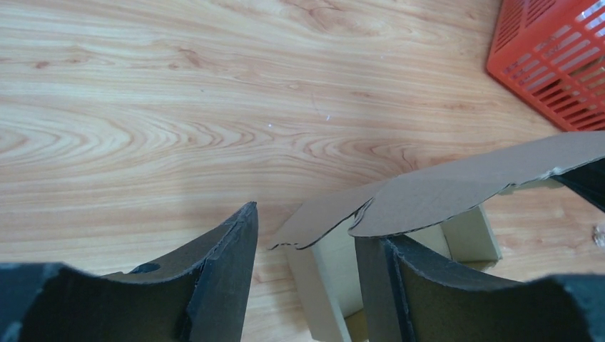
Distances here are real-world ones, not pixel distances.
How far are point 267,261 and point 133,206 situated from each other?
0.11 meters

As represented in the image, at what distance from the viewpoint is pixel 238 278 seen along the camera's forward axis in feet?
0.35

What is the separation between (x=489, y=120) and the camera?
16.42 inches

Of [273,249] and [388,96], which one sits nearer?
[273,249]

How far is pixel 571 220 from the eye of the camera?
41.1 centimetres

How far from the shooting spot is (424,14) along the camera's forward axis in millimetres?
444

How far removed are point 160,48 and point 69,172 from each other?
0.14m

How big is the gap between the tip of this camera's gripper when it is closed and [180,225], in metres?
0.14

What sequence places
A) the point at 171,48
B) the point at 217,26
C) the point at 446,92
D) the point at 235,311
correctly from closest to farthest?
the point at 235,311 → the point at 171,48 → the point at 217,26 → the point at 446,92

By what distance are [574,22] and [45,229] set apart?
539 millimetres

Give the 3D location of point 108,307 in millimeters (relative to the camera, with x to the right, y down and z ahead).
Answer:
(-28, 19, 43)

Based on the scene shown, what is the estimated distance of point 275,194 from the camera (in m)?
0.28

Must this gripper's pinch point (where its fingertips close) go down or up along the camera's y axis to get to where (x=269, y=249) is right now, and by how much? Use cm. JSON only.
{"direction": "down", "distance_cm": 4.5}

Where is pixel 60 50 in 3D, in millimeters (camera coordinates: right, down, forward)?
(-204, -101, 251)

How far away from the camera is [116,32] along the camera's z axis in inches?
10.73

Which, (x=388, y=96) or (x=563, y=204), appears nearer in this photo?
(x=388, y=96)

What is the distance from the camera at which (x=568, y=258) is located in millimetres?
383

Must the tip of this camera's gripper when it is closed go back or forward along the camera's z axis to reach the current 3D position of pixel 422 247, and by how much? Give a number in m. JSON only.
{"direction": "back", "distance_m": 0.055}

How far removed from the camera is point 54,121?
0.763 feet

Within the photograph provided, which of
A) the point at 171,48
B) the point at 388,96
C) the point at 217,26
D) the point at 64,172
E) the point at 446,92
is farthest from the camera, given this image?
the point at 446,92

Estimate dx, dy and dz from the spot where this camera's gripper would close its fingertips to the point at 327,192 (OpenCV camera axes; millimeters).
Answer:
(20, 1, 146)

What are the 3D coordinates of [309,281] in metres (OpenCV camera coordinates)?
(0.001, 0.081, 0.231)

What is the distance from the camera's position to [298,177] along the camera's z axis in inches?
11.41

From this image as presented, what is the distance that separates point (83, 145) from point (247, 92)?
14.3 cm

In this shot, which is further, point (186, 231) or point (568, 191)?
point (568, 191)

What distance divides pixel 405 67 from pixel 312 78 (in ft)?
0.45

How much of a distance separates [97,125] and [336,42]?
262mm
